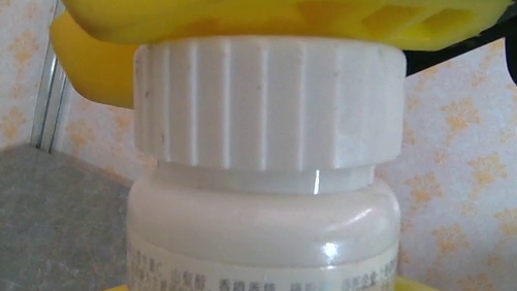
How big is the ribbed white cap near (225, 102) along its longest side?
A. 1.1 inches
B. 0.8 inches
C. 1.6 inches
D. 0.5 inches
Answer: C
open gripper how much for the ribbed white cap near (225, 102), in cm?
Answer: 1.7 centimetres
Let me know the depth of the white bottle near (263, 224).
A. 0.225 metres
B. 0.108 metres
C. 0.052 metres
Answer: C
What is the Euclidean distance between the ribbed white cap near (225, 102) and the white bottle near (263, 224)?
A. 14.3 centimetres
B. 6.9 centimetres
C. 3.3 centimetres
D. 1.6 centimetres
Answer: D
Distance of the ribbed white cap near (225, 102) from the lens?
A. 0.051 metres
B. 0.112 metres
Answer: A
